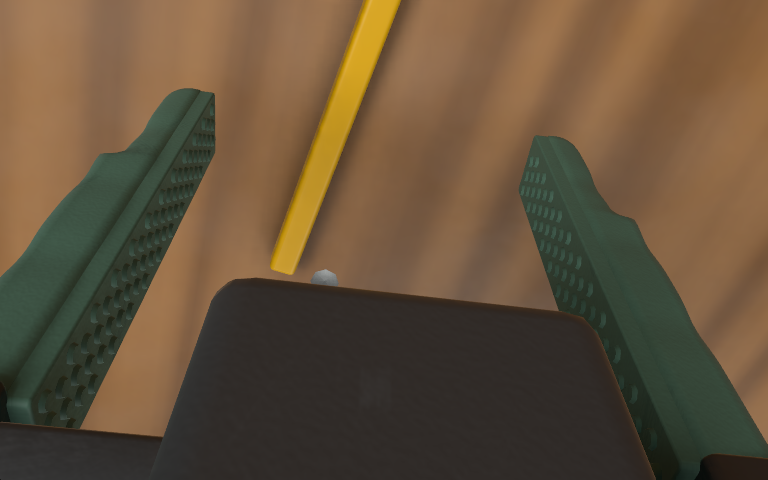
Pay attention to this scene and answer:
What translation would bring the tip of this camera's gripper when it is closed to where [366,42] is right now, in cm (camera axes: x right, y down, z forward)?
(-0.3, -3.6, 3.1)

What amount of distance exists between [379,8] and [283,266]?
100 mm

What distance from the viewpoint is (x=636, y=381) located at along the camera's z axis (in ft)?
0.317

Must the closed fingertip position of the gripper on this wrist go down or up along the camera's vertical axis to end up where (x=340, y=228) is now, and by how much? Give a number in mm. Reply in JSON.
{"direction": "down", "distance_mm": 21}

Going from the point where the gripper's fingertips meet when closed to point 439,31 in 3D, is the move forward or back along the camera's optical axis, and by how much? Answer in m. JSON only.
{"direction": "forward", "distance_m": 0.040}

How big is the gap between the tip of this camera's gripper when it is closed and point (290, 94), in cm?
6.2

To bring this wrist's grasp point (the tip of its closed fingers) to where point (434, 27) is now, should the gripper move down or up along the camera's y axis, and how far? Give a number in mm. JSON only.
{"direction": "up", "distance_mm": 43}

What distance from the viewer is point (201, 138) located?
5.78 inches

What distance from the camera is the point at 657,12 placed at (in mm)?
207

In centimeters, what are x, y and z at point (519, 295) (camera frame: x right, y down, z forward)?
(5.6, 2.3, 26.6)

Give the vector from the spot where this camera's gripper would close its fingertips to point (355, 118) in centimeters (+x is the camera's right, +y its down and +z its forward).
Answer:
(-0.7, -1.7, 5.5)

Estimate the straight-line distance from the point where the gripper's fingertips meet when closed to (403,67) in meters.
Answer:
0.057

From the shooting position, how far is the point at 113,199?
0.369 ft

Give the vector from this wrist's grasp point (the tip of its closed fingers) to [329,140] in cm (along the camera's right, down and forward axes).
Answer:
(-1.5, -0.8, 4.8)

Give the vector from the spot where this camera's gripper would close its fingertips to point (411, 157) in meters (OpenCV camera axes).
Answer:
(0.013, -0.004, 0.064)

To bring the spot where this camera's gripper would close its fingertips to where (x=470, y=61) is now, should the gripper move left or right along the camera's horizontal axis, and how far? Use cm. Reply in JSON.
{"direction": "right", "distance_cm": 3.1}

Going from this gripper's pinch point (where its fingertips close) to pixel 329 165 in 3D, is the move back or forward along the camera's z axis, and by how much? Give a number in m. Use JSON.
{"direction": "forward", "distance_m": 0.053}

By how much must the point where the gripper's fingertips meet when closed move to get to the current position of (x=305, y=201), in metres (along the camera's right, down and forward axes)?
(-0.025, 0.012, 0.060)

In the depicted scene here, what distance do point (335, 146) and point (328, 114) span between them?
0.037 ft
